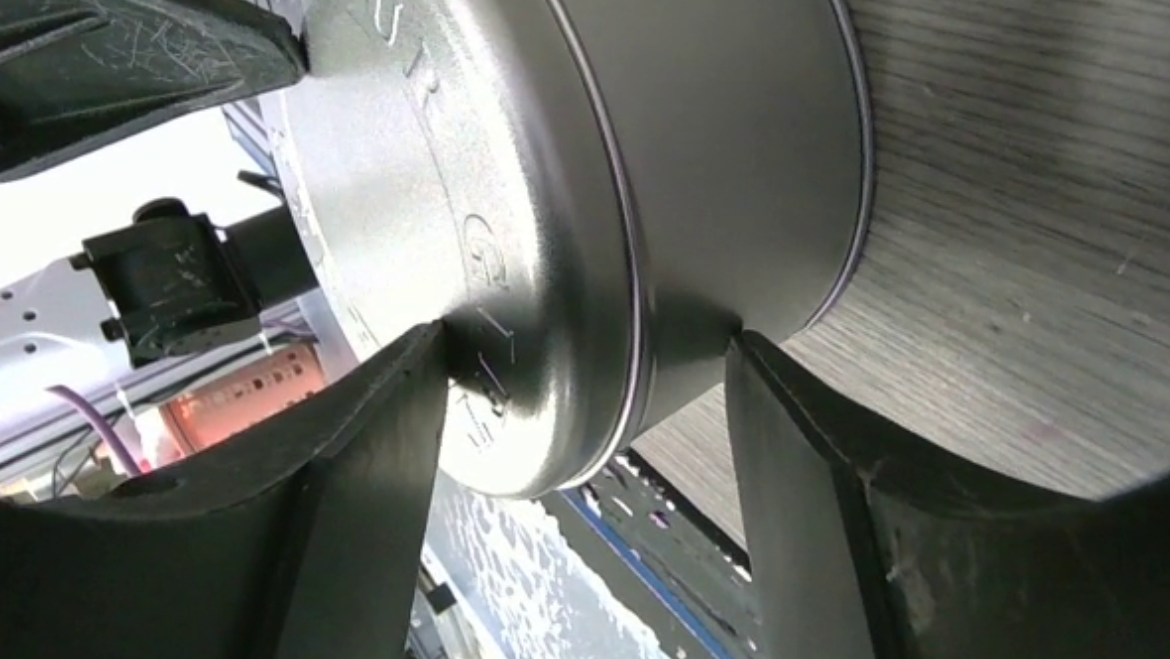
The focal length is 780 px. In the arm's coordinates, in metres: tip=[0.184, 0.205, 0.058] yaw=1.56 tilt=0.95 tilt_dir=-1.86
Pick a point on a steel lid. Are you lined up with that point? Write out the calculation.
Steel lid: at (443, 149)
Where the gripper would land if it went straight down: (586, 342)
Gap right in the image ≈ -0.013 m
Gap up in the image ≈ 0.042 m
Image right, in the arm's axes = (cos(yaw), sin(yaw)) = (cos(1.56), sin(1.56)) = (0.011, 1.000)
Image up, in the arm's axes = (-sin(yaw), cos(yaw)) = (-1.000, 0.011)
Move = gap right × image right + gap up × image up = -0.013 × (0.011, 1.000) + 0.042 × (-1.000, 0.011) = (-0.042, -0.013) m
Goal = tip + move = (0.184, 0.205) + (-0.042, -0.013) = (0.142, 0.192) m
Length of the move = √((-0.042)² + (-0.013)²) = 0.044 m
Lined up (within 0.02 m)? 0.044 ≥ 0.02, so no
